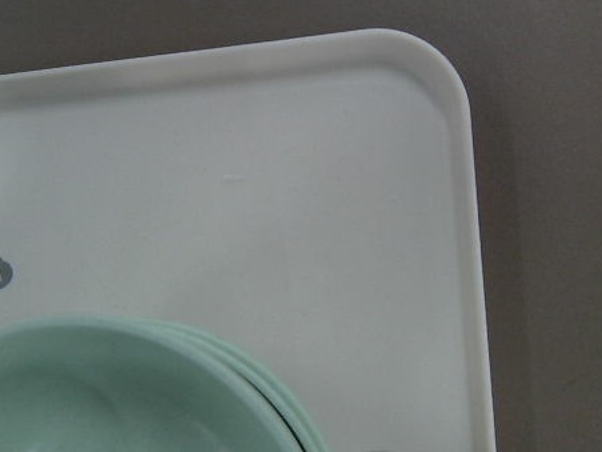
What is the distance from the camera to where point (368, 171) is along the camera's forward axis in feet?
0.780

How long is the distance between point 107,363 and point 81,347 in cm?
1.0

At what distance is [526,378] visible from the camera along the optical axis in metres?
0.228

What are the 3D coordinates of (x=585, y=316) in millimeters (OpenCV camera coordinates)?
(104, 33, 227)

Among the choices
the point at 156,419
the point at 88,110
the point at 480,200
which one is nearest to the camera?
the point at 156,419

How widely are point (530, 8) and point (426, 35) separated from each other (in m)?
0.039

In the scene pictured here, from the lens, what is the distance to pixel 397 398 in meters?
0.232

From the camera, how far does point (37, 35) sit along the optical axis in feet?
0.853

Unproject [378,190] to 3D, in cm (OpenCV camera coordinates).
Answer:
(3.0, -1.4, 23.7)

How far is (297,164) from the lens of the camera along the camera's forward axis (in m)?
0.242

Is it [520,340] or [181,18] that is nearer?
[520,340]

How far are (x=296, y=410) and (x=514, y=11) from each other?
171 millimetres

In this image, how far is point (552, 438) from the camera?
0.741 ft

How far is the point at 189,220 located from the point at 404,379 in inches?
4.08

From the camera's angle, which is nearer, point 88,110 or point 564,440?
point 564,440

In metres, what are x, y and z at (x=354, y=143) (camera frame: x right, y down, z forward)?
(0.021, -0.032, 0.239)

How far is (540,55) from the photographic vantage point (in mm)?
234

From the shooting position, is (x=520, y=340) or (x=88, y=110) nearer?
(x=520, y=340)

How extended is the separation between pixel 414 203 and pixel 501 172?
0.111 ft

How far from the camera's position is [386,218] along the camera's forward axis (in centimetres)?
23.6

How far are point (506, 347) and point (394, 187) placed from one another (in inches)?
2.85

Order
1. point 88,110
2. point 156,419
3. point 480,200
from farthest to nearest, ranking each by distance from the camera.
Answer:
point 88,110 > point 480,200 > point 156,419

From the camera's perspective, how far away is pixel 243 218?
243mm
